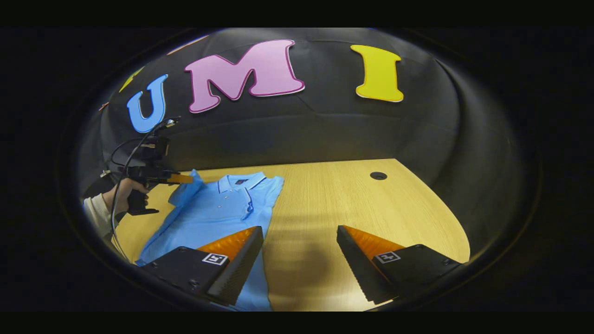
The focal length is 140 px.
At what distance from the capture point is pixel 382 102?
1.050ft

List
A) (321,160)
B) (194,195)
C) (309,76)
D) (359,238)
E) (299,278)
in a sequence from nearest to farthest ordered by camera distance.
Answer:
(359,238) < (299,278) < (309,76) < (194,195) < (321,160)

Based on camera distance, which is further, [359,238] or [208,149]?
[208,149]

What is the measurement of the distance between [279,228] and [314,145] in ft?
1.14

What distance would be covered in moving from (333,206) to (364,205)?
3.18 inches

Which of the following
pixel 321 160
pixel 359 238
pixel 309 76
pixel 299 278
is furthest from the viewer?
pixel 321 160

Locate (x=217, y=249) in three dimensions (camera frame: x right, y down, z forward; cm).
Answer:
(-6.4, 6.6, 8.3)

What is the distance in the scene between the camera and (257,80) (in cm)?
28.8

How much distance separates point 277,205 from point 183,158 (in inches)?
23.72

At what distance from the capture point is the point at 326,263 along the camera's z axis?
195 millimetres

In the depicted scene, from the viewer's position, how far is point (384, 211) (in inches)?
10.91

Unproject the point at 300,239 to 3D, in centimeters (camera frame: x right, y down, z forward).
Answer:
(0.5, 13.6, 25.0)

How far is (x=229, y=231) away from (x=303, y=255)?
179mm

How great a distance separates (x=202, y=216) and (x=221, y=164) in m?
0.34

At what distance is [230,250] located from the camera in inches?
3.46

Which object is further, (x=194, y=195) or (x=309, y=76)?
(x=194, y=195)

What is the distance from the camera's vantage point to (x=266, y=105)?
1.196ft

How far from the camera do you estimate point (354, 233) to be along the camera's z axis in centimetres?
12.1

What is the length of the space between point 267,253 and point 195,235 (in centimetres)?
20.8

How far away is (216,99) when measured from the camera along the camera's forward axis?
1.068ft

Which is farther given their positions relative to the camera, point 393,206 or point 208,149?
point 208,149

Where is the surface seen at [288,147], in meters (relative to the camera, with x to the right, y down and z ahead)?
(-0.031, -0.127, 0.507)

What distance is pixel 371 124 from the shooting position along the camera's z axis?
0.40m
